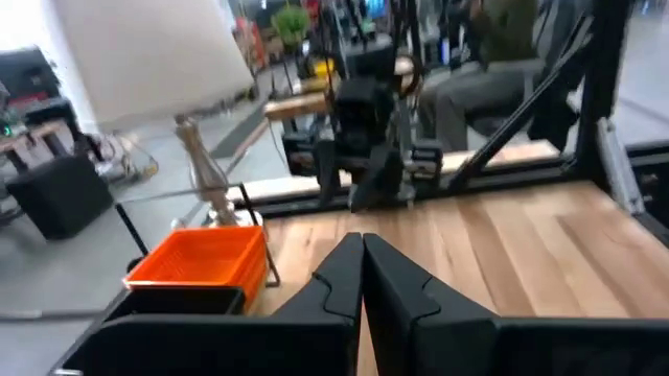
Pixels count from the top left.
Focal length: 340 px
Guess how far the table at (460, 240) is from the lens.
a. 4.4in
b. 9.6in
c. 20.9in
c
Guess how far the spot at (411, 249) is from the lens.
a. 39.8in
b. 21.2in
b
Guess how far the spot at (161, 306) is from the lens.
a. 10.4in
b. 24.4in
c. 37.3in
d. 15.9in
d
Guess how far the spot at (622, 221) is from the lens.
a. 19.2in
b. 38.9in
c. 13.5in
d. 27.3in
a
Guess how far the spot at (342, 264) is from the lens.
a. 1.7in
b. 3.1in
b
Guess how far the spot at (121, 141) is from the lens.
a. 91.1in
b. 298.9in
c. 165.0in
c
